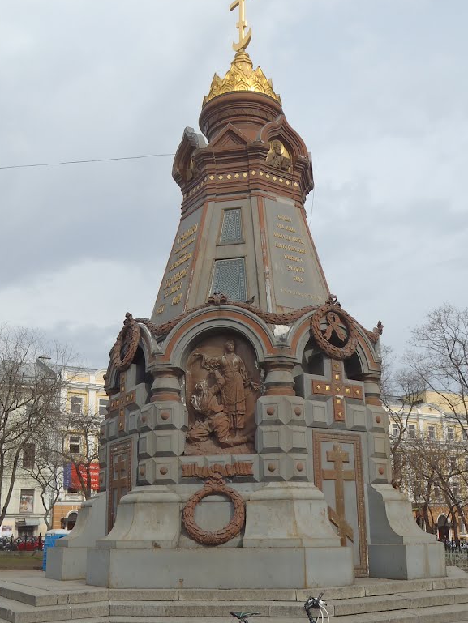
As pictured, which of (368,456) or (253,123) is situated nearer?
(368,456)

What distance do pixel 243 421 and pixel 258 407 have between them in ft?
1.55

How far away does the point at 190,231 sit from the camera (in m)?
14.8

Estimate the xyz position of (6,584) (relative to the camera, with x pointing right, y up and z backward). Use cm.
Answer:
(-393, -471, -1150)

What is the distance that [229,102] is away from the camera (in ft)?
51.6

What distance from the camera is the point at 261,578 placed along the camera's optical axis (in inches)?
393

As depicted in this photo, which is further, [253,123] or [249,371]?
[253,123]

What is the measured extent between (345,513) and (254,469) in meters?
1.95

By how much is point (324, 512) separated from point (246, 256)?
17.5 ft

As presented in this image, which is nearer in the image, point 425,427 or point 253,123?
point 253,123

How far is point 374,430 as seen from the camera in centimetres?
1276

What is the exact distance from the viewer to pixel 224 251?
13.9m

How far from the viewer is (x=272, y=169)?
49.1 ft

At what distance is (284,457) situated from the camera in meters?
11.2

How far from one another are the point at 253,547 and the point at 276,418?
2.18 meters

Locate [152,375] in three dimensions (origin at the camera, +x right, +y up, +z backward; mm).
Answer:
(-1480, -1169, -12383)

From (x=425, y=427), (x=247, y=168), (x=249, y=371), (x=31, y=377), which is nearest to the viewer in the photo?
(x=249, y=371)

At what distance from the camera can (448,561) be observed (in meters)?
24.0

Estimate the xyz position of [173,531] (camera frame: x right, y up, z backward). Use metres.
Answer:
(-0.97, -3.56, -10.86)

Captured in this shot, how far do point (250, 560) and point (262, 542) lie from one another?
33 centimetres

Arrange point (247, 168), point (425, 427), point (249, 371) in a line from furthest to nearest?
point (425, 427) > point (247, 168) > point (249, 371)

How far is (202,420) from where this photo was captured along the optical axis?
39.5 ft

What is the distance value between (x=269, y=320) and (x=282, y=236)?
2.49 metres
